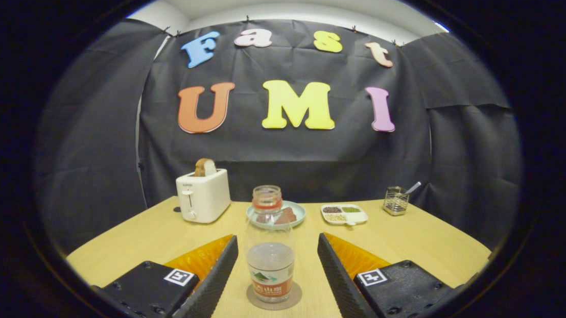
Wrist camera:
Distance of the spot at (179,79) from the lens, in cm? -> Approximately 68.9 centimetres
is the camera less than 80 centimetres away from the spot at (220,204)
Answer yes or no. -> Yes
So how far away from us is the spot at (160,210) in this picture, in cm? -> Approximately 49.6 centimetres
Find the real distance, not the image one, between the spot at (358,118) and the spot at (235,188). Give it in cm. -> Approximately 70.5 centimetres
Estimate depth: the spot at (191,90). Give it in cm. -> Approximately 69.6 centimetres
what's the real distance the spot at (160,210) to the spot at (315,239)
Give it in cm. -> Approximately 60.2 centimetres
